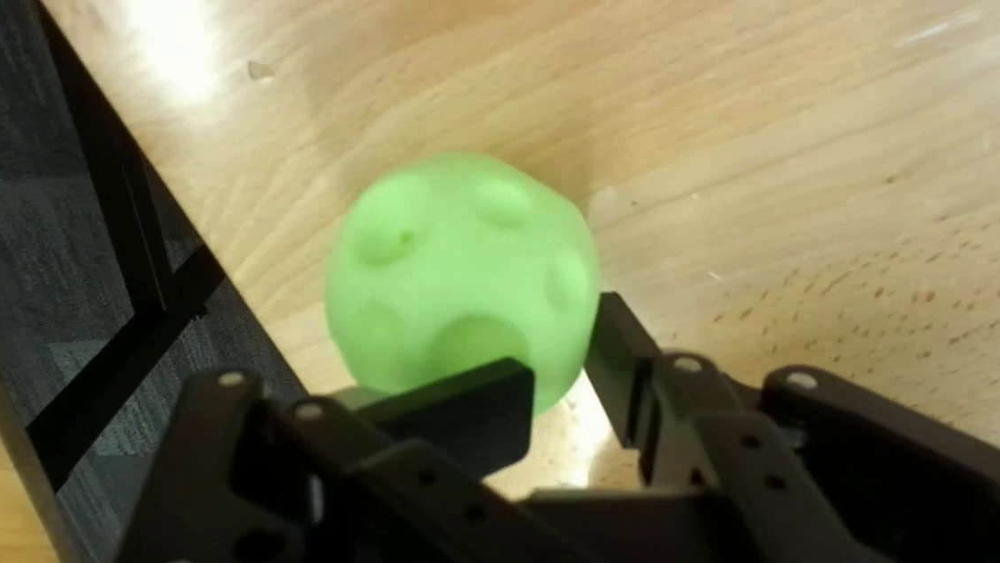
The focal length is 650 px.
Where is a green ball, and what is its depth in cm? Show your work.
Position in the image: (465, 273)
Opposite edges: (330, 259), (598, 296)
Apparent size = √((598 − 330)² + (296 − 259)²) = 271 px
True size ≈ 6.1 cm
Distance from the camera = focal length × true size ÷ apparent size = 650 × 6.1 ÷ 271 = 14.6 cm
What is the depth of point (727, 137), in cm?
16.1
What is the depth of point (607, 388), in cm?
15.7
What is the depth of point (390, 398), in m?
0.12
